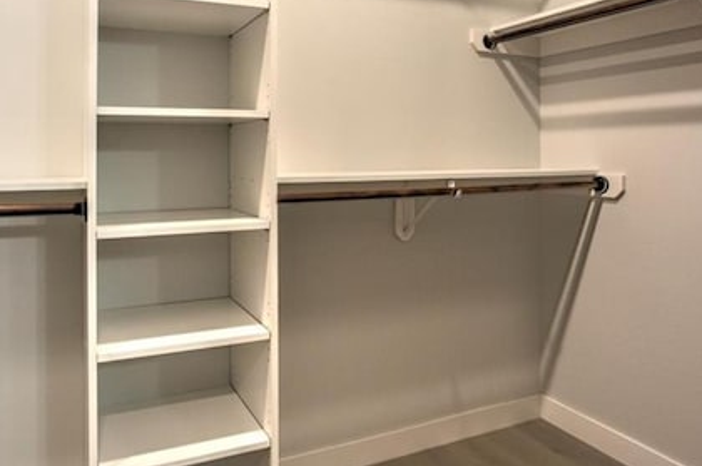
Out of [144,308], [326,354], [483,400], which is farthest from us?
[483,400]

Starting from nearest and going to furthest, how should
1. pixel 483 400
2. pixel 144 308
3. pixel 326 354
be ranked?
pixel 144 308 → pixel 326 354 → pixel 483 400

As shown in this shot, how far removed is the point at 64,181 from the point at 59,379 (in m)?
0.63

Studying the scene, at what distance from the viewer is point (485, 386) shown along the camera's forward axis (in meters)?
2.40

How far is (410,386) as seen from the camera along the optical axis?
87.6 inches

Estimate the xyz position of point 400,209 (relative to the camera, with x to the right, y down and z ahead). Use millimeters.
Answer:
(174, -87, 2112)

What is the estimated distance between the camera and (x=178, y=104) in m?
1.69

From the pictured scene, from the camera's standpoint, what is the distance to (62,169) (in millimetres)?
1556

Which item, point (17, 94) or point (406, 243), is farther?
point (406, 243)

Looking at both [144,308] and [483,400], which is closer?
[144,308]

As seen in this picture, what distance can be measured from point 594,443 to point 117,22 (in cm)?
221

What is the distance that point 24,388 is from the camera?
5.17 feet

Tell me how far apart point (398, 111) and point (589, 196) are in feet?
2.65

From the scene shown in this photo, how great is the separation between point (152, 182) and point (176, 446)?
0.74m

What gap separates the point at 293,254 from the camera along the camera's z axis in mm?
1939

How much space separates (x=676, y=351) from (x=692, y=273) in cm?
27

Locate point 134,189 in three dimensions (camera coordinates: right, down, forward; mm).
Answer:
(-636, -128, 1646)

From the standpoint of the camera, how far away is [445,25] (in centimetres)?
217

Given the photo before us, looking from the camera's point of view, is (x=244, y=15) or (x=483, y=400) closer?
(x=244, y=15)

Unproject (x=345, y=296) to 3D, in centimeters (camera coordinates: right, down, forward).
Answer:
(-3, 22, 205)

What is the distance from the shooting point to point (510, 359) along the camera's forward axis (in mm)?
2454

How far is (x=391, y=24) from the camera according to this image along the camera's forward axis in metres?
2.05

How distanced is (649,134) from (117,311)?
1.82m
